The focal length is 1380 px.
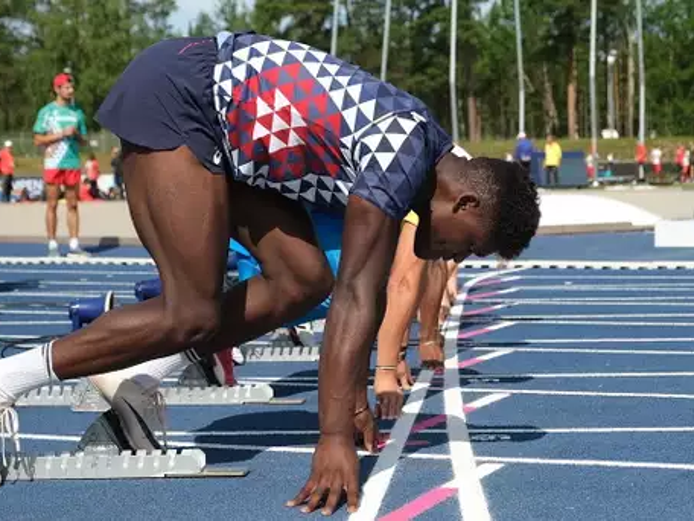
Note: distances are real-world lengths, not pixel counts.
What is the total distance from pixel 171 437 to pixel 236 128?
1.65 m

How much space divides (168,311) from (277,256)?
44 cm

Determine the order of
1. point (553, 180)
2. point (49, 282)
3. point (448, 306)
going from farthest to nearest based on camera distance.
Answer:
point (553, 180) > point (49, 282) > point (448, 306)

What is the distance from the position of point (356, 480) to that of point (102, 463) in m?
1.01

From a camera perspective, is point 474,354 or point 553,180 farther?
point 553,180

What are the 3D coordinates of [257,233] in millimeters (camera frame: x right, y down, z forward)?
(-283, -85, 4414)

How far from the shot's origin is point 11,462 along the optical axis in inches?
179

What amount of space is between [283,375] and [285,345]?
856mm

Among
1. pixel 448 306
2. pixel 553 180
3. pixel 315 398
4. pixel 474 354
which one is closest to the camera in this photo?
pixel 315 398

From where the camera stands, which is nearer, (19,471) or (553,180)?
(19,471)

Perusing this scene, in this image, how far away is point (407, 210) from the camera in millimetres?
3893

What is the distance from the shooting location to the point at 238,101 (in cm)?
406

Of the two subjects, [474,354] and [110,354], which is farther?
[474,354]

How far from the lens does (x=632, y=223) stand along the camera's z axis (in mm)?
19568

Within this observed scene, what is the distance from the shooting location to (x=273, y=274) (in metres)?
4.45

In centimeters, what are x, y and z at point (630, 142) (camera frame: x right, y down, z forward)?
(1506, -626, 7299)

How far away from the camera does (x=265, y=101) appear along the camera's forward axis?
4.04 meters

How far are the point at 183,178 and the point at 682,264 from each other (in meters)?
9.84

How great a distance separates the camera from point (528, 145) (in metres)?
39.3

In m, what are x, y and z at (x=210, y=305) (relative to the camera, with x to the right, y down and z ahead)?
(-0.41, 0.14, 4.18)

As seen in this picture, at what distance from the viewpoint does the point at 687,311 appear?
9539mm

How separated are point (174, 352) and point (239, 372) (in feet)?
9.59

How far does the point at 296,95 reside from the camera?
403 centimetres
